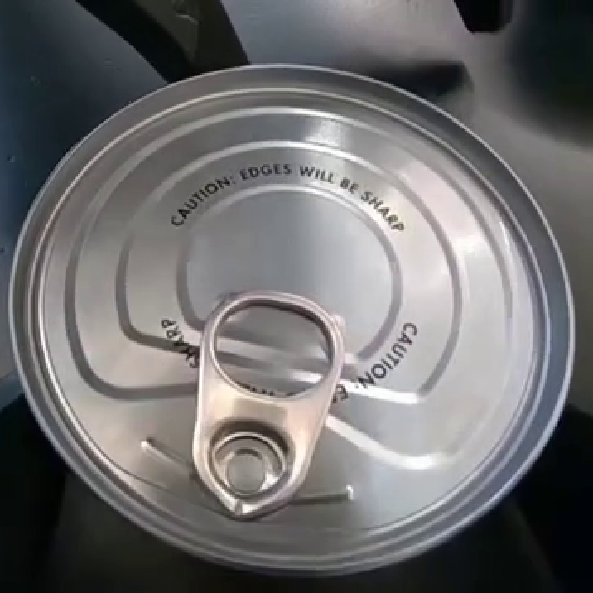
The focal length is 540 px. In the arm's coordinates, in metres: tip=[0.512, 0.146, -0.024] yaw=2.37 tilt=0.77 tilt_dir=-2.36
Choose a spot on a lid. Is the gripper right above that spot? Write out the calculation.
Lid: at (290, 312)
Going straight down, the gripper lands at: (287, 387)
Error right in the image ≈ -0.002 m
Error up in the image ≈ 0.006 m
Image right, in the arm's axes = (cos(yaw), sin(yaw)) = (cos(2.37), sin(2.37)) = (-0.717, 0.697)
Image up, in the arm's axes = (-sin(yaw), cos(yaw)) = (-0.697, -0.717)
Move = error right × image right + error up × image up = -0.002 × (-0.717, 0.697) + 0.006 × (-0.697, -0.717) = (-0.003, -0.006) m
New position = tip + move = (0.512, 0.146) + (-0.003, -0.006) = (0.509, 0.140) m
Distance to move = √((-0.003)² + (-0.006)²) = 0.007 m
Lined up (within 0.02 m)? 0.007 < 0.02, so yes
